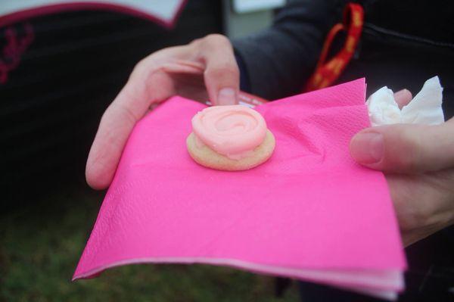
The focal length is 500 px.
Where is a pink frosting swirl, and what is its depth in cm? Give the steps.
Position in the image: (230, 129)
Opposite edges: (192, 124), (265, 134)
Span in pixels = sqrt((265 - 192)^2 + (134 - 124)^2) = 74 px
Real span: about 4.0 cm
Depth = focal length * real span / span in pixels = 500 * 4.0 / 74 = 27.0 cm
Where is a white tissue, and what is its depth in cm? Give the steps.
Position in the image: (410, 111)
Opposite edges: (368, 110), (441, 102)
Span in pixels = sqrt((441 - 368)^2 + (110 - 102)^2) = 73 px
Real span: about 3.8 cm
Depth = focal length * real span / span in pixels = 500 * 3.8 / 73 = 26.0 cm
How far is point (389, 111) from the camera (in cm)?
26.5
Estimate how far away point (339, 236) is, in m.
0.203
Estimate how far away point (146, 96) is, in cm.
34.3
